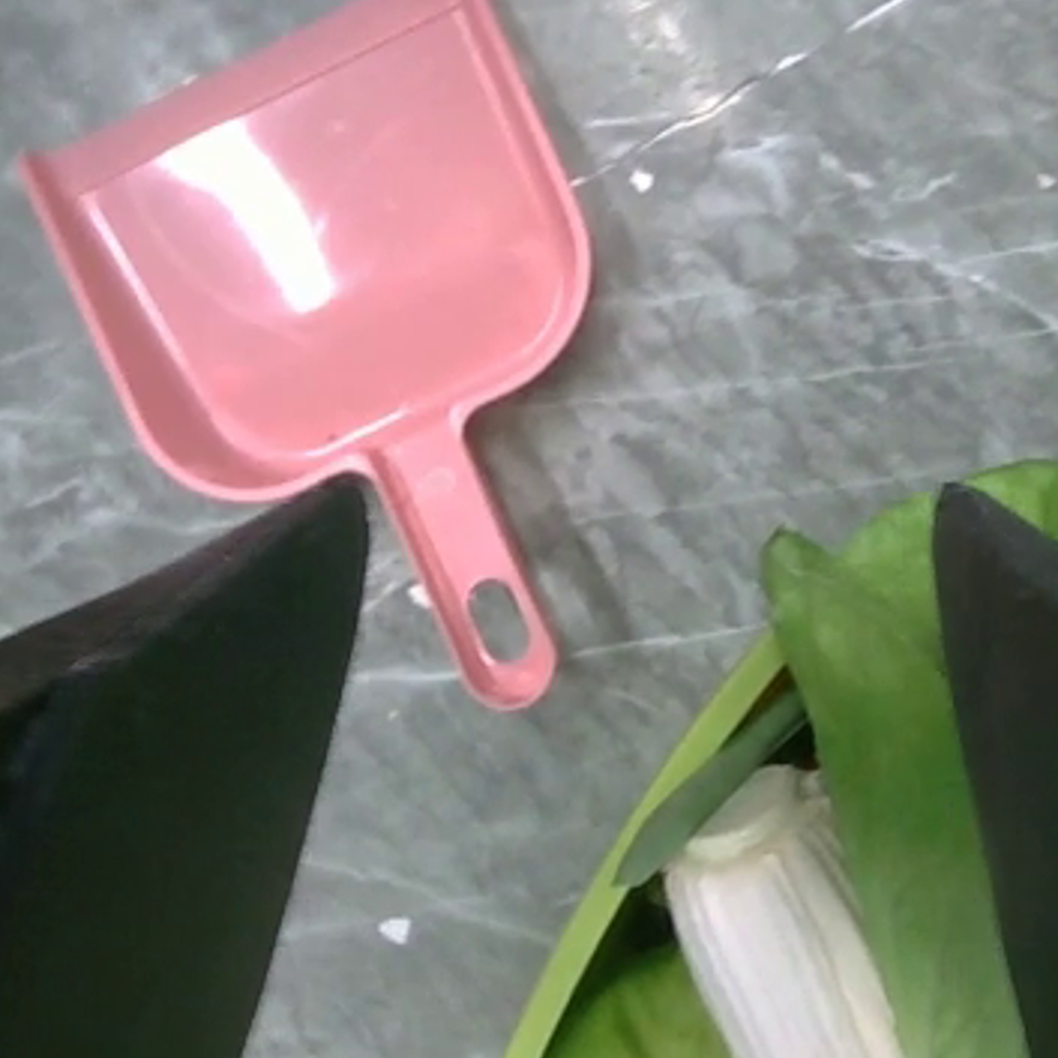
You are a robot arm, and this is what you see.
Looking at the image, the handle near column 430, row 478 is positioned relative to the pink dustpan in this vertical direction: down.
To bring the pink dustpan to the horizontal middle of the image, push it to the right.
